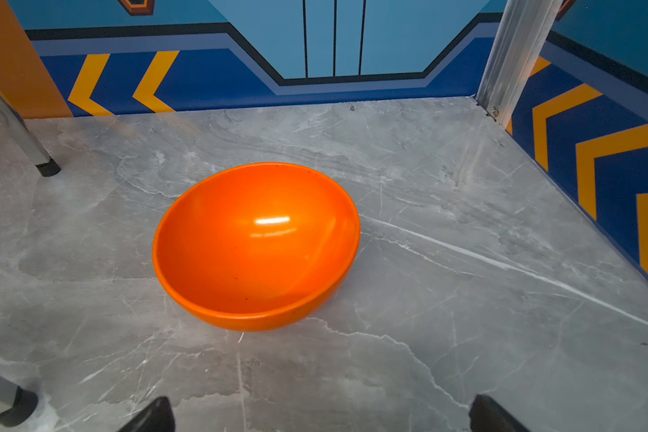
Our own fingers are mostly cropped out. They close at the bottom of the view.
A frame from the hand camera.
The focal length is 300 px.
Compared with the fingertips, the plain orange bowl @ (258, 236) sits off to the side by 4.1 centimetres to the left.
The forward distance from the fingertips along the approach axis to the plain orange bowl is 12.6 centimetres.
